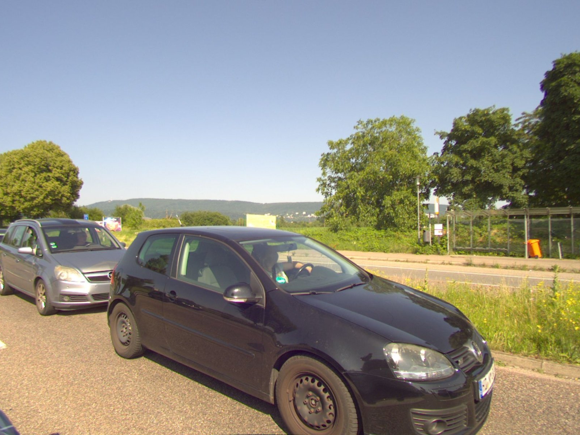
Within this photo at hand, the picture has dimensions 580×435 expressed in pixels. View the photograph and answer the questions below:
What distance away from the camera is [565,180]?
2475cm

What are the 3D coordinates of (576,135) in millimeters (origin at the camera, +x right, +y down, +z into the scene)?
(17924, -4991, 24082)

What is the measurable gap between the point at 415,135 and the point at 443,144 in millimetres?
2535

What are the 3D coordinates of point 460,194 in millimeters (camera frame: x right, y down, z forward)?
(12475, -1657, 27617)

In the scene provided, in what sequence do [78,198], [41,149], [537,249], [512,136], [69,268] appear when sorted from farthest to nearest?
[78,198] → [41,149] → [512,136] → [537,249] → [69,268]

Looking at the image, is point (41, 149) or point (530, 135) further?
point (41, 149)

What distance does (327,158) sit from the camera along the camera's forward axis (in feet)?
104

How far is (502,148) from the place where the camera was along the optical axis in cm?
2787

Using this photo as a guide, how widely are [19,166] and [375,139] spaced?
197 ft

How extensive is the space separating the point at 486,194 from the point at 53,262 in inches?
1072

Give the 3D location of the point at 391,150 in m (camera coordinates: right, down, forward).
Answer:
(8.12, -5.21, 29.82)

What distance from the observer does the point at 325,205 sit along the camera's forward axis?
31005 mm

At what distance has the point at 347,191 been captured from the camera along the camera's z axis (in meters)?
29.1

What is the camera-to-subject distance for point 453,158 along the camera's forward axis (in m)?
26.5

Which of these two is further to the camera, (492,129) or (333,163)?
(333,163)

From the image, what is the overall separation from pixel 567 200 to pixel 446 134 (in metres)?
12.0

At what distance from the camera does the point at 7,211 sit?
2387 inches

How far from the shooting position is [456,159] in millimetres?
26803

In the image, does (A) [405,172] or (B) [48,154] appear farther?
(B) [48,154]

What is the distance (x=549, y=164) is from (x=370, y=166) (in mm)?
13092

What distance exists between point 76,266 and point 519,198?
1110 inches

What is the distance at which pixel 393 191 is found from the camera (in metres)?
28.6

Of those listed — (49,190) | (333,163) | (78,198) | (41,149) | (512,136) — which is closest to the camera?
(512,136)
